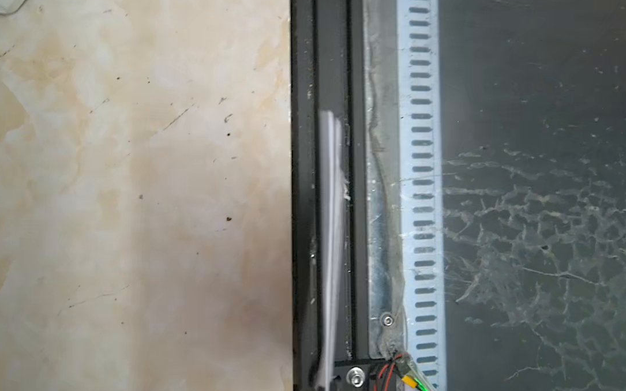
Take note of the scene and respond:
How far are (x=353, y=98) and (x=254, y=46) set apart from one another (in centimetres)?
9.2

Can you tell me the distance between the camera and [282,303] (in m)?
0.32

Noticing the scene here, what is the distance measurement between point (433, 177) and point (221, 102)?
0.620 ft

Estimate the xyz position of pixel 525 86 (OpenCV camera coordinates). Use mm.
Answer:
(194, -93, 348)

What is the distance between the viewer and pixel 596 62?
0.36m

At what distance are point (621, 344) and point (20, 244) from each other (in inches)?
20.60

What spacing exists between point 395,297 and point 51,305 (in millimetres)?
271

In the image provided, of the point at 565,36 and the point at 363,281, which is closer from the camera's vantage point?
the point at 363,281

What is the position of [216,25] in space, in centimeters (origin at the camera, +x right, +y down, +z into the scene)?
(-7.8, -13.0, 31.7)

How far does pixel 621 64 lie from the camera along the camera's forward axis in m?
0.36

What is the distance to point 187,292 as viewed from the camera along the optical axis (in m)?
0.31

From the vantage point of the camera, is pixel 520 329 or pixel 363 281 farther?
pixel 520 329

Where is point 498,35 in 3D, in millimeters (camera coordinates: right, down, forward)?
(167, -135, 345)

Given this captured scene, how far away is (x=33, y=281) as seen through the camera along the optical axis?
29.4cm

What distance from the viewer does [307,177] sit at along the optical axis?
12.75 inches

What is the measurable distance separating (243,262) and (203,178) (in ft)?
0.23

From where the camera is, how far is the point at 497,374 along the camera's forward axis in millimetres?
342

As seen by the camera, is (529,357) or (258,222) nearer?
(258,222)

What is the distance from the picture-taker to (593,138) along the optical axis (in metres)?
0.36

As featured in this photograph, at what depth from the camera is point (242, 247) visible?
1.037ft

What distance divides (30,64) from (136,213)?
5.10 inches
